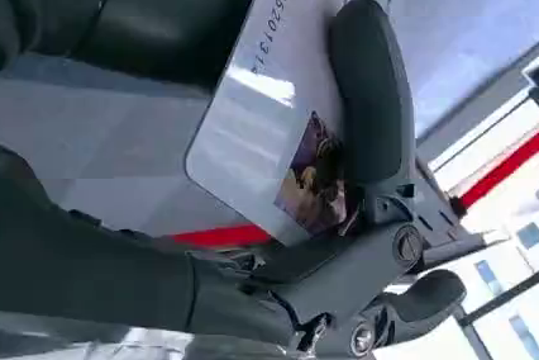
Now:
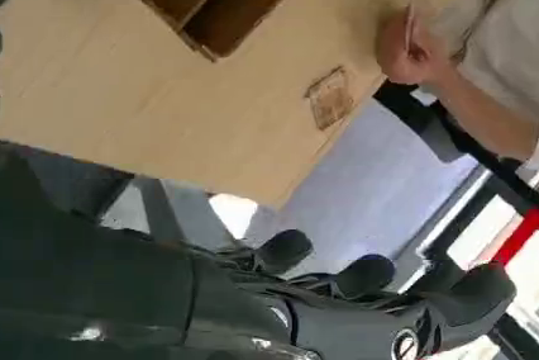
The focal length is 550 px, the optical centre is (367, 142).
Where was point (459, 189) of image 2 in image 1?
out of view
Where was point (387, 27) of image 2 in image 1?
out of view
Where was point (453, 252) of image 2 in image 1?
out of view
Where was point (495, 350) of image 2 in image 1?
out of view
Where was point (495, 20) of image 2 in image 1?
out of view
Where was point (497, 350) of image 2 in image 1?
out of view
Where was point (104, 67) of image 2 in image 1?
out of view
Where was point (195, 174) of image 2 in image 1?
out of view
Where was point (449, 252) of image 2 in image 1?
out of view
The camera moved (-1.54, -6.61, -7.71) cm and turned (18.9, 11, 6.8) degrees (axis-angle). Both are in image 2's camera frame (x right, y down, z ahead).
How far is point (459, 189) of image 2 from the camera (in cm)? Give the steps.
Same point in image 1: out of view, so can't triangulate
Depth by eye ≈ 362.1 cm
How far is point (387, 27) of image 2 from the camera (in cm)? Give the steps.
Same point in image 1: out of view, so can't triangulate
Depth by eye ≈ 66.1 cm
